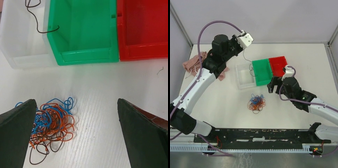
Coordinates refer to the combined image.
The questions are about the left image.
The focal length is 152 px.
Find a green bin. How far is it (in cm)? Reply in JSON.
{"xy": [84, 56], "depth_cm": 28.1}
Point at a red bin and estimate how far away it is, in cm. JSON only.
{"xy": [157, 52], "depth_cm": 24.1}
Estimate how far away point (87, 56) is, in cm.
27.9
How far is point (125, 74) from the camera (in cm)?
28.7
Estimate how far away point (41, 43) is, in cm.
36.8
